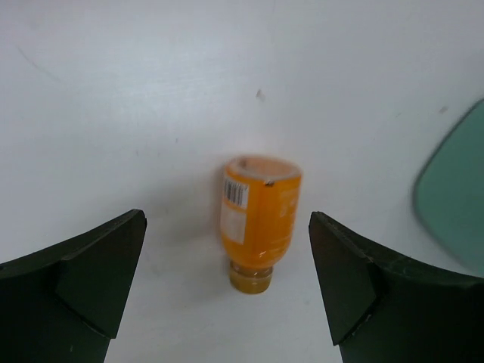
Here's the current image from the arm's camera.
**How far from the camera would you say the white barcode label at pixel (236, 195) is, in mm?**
232

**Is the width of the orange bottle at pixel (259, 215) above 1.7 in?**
yes

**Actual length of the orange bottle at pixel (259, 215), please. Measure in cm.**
12.4

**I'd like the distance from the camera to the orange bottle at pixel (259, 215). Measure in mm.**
229

